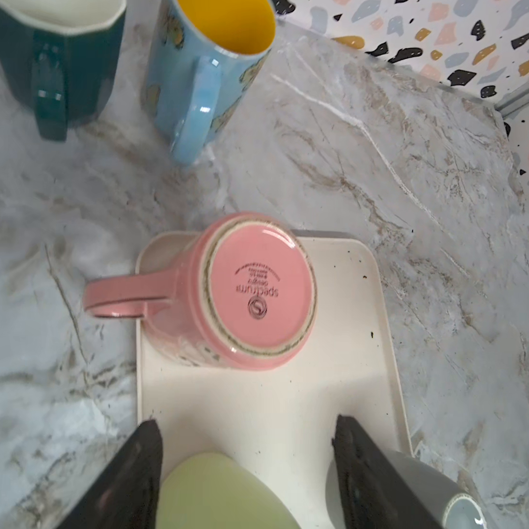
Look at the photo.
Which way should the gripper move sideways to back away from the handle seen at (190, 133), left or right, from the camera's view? right
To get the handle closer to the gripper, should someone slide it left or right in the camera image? right
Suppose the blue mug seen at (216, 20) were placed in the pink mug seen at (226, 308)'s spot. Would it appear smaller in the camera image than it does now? no
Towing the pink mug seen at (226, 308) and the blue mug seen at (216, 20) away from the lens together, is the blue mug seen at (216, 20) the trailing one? no
